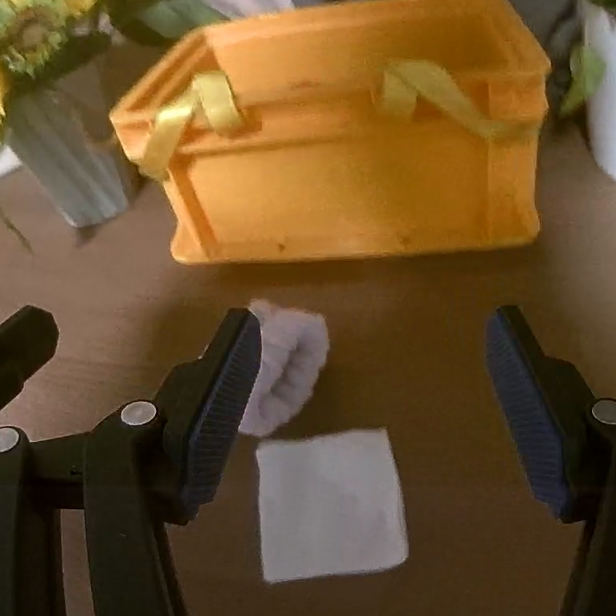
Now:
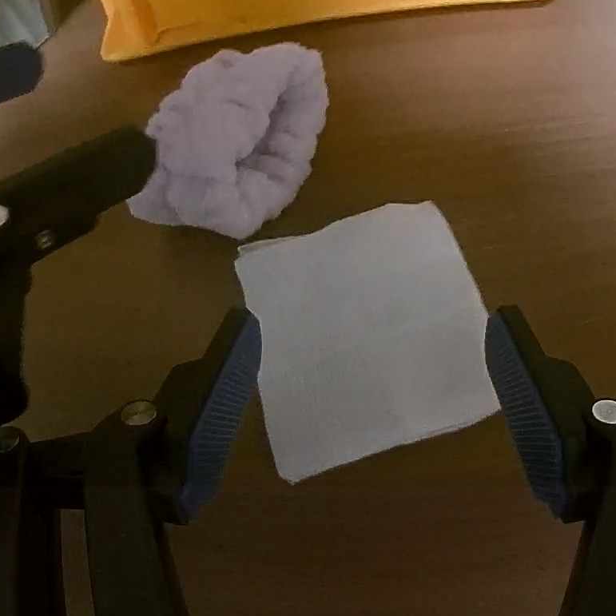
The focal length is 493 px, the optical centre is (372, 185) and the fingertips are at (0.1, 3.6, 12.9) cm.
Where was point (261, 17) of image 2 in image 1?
[296, 249]
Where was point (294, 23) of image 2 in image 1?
[321, 257]
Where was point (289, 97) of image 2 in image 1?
[301, 347]
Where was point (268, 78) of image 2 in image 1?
[288, 332]
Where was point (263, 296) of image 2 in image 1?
[272, 473]
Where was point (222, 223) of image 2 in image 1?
[248, 425]
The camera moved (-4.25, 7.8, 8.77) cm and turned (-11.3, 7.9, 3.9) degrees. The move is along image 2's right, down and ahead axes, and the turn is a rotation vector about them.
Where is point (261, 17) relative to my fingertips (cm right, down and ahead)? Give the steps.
Same point in image 1: (296, 249)
Lens distortion: too large to triangulate
Depth by eye ≈ 26.9 cm
Right of the camera ≈ -6.4 cm
Down from the camera ≈ -9.8 cm
From the fingertips = (right, down, depth) - fingertips = (-6.4, -9.8, 26.9) - (0.1, 3.6, 12.9) = (-6.5, -13.4, 14.0) cm
Between the fingers? no
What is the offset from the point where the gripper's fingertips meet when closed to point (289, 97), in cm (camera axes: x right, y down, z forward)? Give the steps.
Same point in image 1: (301, 347)
Lens distortion: too large to triangulate
Depth by eye ≈ 18.4 cm
Right of the camera ≈ -3.2 cm
Down from the camera ≈ -3.4 cm
From the fingertips = (right, down, depth) - fingertips = (-3.2, -3.4, 18.4) - (0.1, 3.6, 12.9) = (-3.3, -7.0, 5.5) cm
Between the fingers? no
